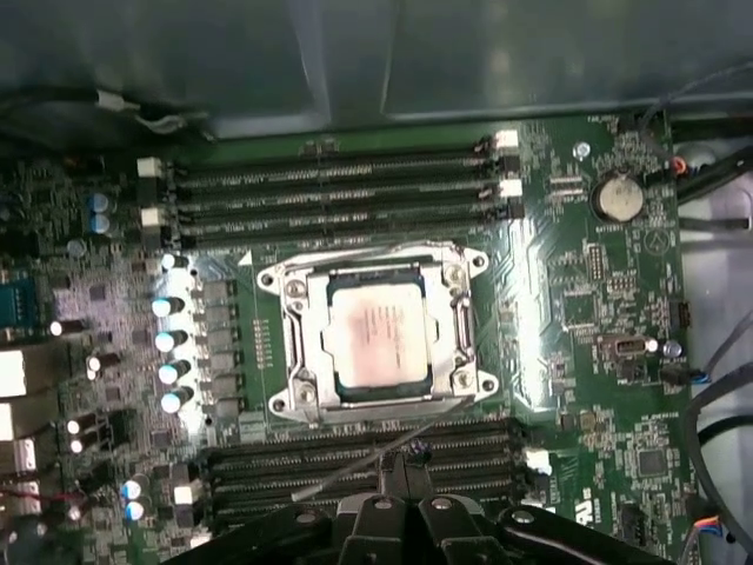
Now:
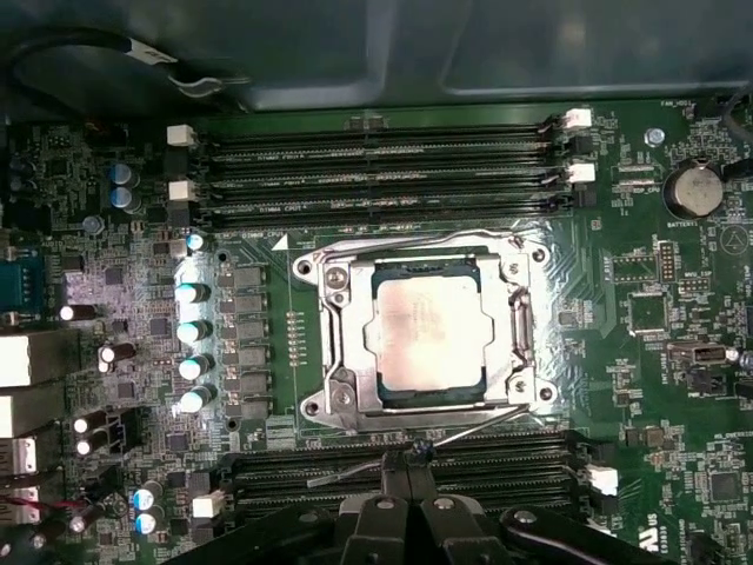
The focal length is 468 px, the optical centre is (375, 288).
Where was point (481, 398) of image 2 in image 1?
[429, 391]
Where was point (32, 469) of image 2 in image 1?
[32, 466]
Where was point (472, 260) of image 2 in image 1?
[417, 268]
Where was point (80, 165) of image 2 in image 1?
[62, 194]
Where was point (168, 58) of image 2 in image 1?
[132, 105]
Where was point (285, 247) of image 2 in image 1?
[249, 262]
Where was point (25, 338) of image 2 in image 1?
[19, 353]
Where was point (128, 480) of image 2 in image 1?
[118, 474]
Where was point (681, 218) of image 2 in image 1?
[608, 223]
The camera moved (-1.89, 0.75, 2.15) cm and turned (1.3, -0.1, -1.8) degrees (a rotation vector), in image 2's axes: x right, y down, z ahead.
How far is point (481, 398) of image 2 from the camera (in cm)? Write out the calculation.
Match in image 1: (429, 391)
Lens distortion: small
With the camera's turn undone = (429, 391) rotated by (-1.3, 0.1, 1.8) degrees = (427, 404)
Disparity in x = 427 − 481 = -54 px
Pixels from centre = 427 − 375 = 52 px
Depth = (focal length × move right − pixels from centre × move ahead) ÷ disparity = (468 × (-1.89) − 52 × 2.15) ÷ (-54) = (-884.52 − 111.8) ÷ (-54) = -996.32 ÷ (-54) = 18.5 cm
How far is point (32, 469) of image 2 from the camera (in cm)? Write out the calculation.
Match in image 1: (32, 466)
Lens distortion: small
With the camera's turn undone = (32, 466) rotated by (-1.3, 0.1, 1.8) degrees = (25, 467)
Disparity in x = 25 − 32 = -7 px, too small to triangulate
Depth by eye ≈ 16.6 cm
